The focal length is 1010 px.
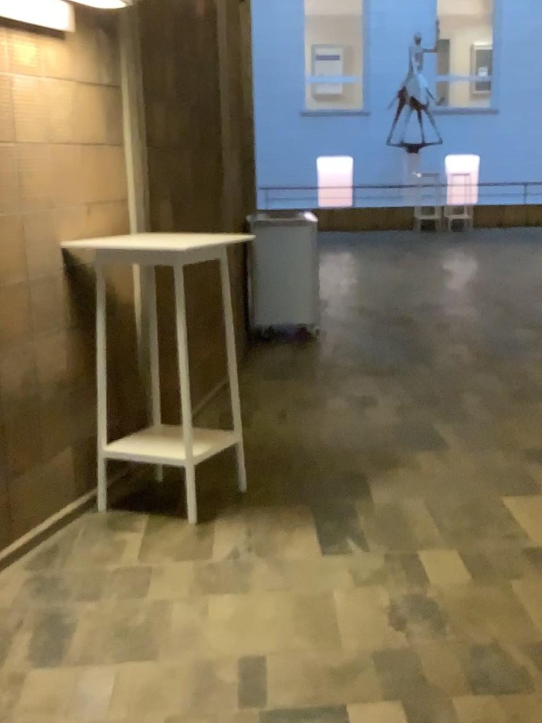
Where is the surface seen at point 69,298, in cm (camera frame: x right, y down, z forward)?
(-84, -26, 431)

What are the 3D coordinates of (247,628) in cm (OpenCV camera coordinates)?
(-8, 87, 330)

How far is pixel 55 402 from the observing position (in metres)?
4.22

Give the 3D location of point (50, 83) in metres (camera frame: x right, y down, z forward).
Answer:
(-0.87, -1.10, 4.08)

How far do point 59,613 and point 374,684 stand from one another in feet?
3.75

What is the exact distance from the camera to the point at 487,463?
487cm

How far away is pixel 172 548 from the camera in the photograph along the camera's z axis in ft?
13.1

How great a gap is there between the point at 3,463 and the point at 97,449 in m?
0.65

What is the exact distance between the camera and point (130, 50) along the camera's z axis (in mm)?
4736

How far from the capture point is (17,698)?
2.91 m

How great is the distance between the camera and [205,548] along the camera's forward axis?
3.99 metres

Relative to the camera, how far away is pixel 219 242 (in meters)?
4.39

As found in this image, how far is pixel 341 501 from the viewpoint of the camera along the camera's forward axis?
445cm

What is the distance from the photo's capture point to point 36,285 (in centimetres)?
404
